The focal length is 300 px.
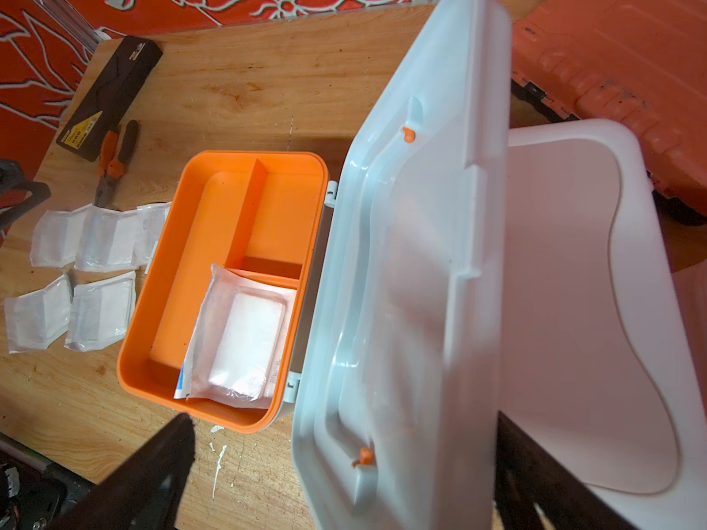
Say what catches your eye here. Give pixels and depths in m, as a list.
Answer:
- sixth packet (246, 338): 0.245 m

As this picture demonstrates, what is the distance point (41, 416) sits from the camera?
0.405m

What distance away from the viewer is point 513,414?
0.526ft

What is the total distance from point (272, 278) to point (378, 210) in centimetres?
10.9

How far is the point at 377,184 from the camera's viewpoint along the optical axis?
0.221 meters

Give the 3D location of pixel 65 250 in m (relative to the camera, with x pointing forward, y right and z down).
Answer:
(0.471, -0.479, -0.023)

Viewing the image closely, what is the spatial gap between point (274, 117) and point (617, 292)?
46.2cm

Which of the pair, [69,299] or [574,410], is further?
[69,299]

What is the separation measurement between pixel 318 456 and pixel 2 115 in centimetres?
84.0

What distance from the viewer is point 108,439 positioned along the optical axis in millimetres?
374

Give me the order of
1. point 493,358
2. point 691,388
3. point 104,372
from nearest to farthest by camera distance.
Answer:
1. point 493,358
2. point 691,388
3. point 104,372

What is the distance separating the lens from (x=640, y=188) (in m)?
0.175

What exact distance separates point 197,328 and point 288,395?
0.086m

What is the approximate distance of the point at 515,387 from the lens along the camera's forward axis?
0.163 metres

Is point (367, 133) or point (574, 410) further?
point (367, 133)

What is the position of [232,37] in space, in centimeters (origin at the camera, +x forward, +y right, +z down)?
(54.1, -22.9, -39.9)

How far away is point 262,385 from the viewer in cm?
23.3

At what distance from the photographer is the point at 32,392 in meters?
0.419
